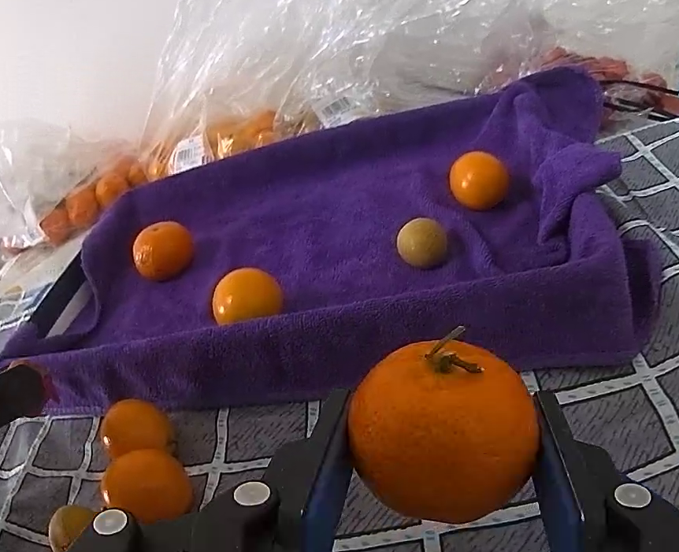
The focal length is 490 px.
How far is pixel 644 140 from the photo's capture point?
0.249 meters

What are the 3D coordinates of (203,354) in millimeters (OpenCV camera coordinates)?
(-56, 31, 189)

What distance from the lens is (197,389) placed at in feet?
0.650

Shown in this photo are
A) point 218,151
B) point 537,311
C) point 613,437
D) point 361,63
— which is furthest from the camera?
point 218,151

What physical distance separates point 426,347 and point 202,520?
2.41 inches

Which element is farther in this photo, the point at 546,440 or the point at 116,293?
the point at 116,293

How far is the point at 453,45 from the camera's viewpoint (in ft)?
1.064

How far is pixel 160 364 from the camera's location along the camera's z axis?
0.196 metres

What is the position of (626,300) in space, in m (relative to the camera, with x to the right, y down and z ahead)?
(0.097, 0.008, 0.144)

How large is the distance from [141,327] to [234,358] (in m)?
0.114

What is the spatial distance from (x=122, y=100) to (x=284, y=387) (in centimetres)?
48.3

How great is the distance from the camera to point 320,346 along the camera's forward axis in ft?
0.581

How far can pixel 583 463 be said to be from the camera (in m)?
0.078

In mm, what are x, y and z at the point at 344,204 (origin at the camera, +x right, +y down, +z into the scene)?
(3, -45, 305)

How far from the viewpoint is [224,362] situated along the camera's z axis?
0.189m

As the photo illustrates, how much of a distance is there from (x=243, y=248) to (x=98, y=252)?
0.120 metres

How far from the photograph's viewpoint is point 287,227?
0.305 metres

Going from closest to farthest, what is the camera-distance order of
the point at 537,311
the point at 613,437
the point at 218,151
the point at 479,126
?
the point at 613,437 → the point at 537,311 → the point at 479,126 → the point at 218,151

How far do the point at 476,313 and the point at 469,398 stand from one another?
72 millimetres

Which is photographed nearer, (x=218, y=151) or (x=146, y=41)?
(x=218, y=151)

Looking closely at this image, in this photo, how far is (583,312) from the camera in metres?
0.148

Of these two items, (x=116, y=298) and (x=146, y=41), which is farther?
(x=146, y=41)
